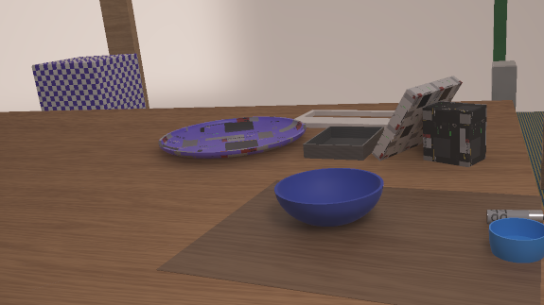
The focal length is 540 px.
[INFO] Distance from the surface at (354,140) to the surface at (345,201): 0.370 m
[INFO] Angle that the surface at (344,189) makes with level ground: 50°
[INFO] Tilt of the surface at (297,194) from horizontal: 54°
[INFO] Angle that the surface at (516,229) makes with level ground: 84°
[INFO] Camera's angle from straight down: 75°
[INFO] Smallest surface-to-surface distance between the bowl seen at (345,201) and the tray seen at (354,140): 0.153 m
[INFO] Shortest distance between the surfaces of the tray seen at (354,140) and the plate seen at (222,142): 0.031 m
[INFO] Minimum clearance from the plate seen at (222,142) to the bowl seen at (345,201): 0.204 m
